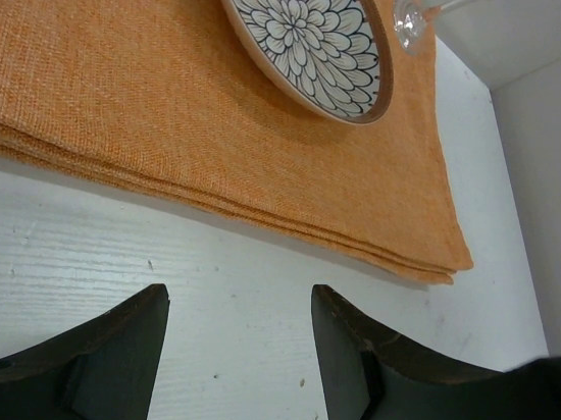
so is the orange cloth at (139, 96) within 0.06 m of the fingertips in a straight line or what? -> no
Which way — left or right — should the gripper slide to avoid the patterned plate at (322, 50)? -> left
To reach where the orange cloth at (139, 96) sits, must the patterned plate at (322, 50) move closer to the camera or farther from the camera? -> closer
